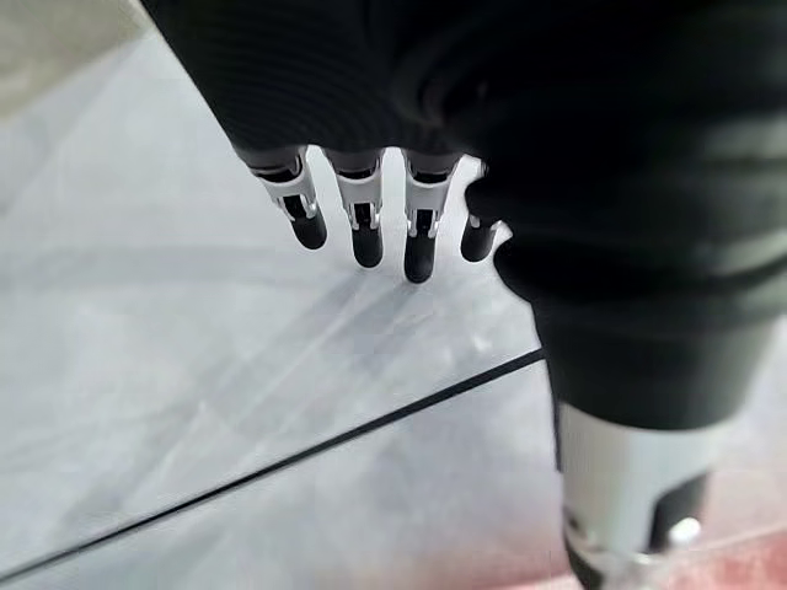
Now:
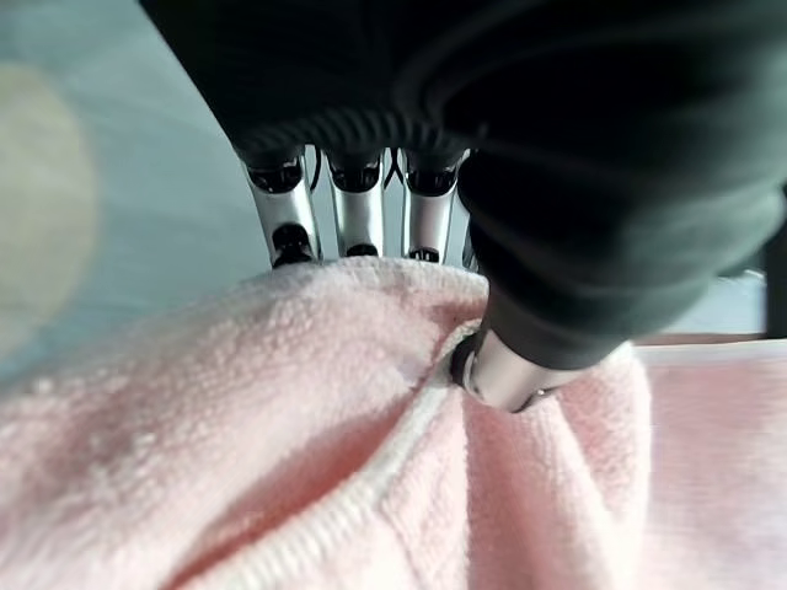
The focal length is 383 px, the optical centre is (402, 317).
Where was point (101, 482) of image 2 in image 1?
out of view
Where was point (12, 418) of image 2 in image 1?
out of view
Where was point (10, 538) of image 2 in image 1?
out of view
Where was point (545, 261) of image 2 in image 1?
on the gripper
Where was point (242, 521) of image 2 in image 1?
out of view
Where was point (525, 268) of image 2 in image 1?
on the gripper
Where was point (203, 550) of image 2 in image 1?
out of view
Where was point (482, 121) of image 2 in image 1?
on the gripper
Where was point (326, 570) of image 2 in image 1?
out of view
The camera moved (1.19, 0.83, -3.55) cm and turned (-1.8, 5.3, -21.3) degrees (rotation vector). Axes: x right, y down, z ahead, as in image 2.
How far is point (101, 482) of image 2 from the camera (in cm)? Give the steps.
Match in image 1: out of view, so can't triangulate
Depth by eye ≈ 10.4 cm
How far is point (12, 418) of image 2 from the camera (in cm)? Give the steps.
Match in image 1: out of view, so can't triangulate
Depth by eye ≈ 11.0 cm
